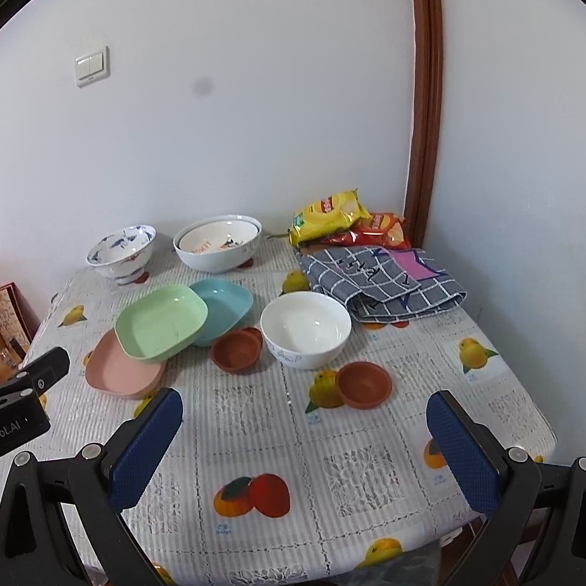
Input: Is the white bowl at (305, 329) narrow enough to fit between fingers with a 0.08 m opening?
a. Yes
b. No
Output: b. No
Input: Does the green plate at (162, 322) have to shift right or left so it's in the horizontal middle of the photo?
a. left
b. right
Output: b. right
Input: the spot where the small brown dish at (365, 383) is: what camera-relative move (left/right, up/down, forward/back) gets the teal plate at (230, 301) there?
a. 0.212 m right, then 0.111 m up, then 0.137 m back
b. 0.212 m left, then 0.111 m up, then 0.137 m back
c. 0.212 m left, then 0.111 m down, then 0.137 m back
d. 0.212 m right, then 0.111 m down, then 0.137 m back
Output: d. 0.212 m right, then 0.111 m down, then 0.137 m back
